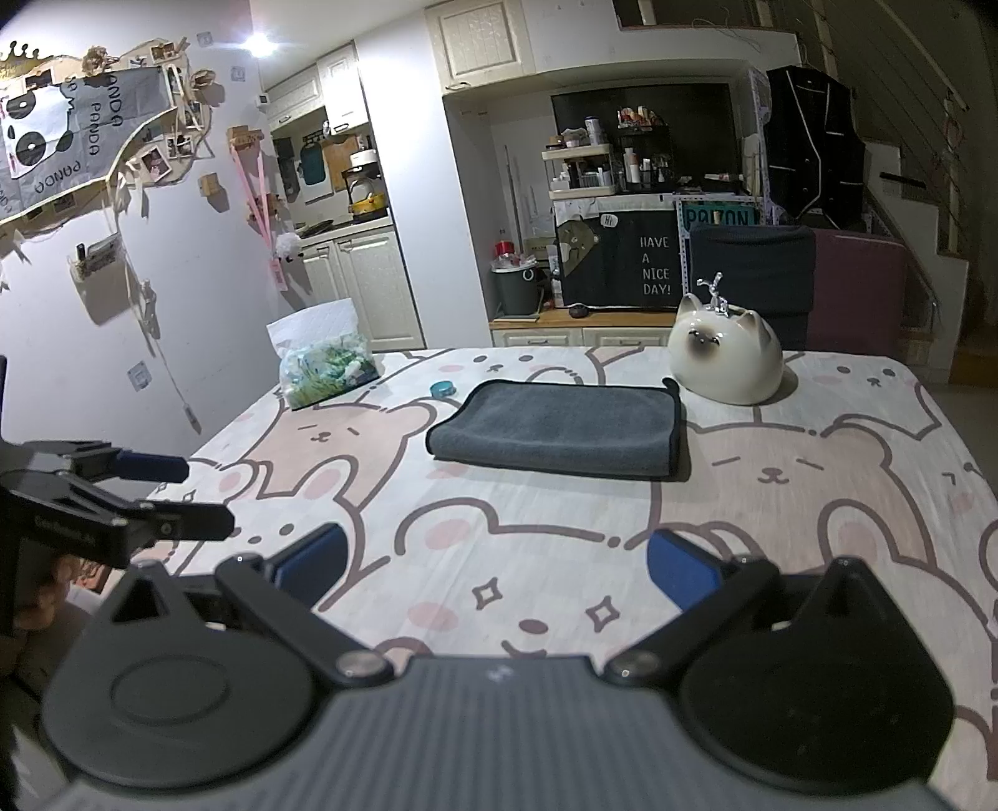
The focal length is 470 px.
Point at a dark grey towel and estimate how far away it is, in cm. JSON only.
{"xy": [611, 432], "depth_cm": 54.5}
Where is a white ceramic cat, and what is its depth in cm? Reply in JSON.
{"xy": [725, 353], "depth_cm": 53.5}
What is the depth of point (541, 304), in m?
2.52
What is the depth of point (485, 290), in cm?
243.2
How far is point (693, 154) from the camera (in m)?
1.94
